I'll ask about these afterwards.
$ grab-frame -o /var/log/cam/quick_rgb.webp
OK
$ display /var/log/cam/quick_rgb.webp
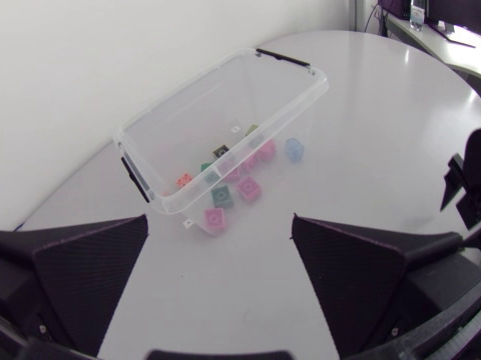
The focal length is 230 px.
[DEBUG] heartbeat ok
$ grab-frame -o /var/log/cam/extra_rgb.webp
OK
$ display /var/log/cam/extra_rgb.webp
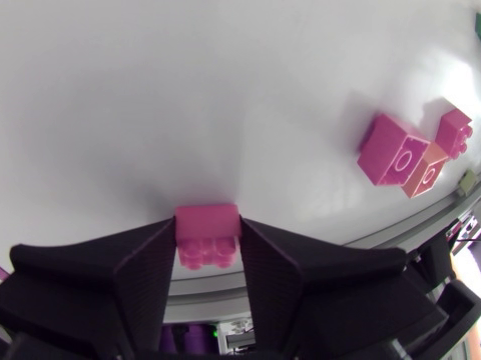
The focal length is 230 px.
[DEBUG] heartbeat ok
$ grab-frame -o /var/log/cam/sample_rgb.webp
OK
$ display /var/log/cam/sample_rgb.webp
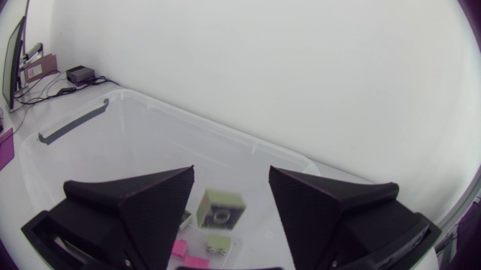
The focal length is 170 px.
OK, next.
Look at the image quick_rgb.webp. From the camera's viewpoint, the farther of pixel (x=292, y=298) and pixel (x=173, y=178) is pixel (x=173, y=178).
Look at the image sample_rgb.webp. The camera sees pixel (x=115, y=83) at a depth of 64.2 centimetres.
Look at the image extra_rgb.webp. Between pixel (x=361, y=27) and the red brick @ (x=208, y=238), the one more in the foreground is pixel (x=361, y=27).
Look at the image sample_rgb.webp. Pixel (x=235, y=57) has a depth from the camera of 42.3 centimetres.
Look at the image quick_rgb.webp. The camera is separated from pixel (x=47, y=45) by 30.2 centimetres.
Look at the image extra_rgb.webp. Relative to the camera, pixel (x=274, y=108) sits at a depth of 8.6 centimetres.
